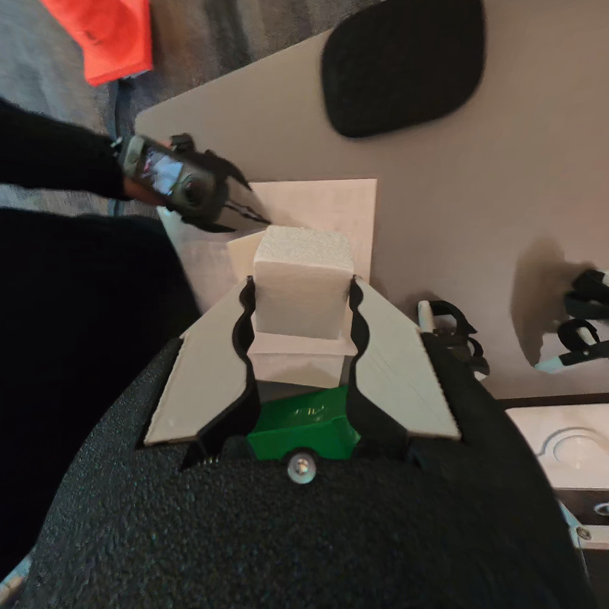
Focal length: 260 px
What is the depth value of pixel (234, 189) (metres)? 0.324
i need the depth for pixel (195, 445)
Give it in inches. 2.4
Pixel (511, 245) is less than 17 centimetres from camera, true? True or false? False.
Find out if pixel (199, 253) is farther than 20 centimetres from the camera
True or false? True.
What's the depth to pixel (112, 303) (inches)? 12.1
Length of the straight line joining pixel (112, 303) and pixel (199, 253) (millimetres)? 152
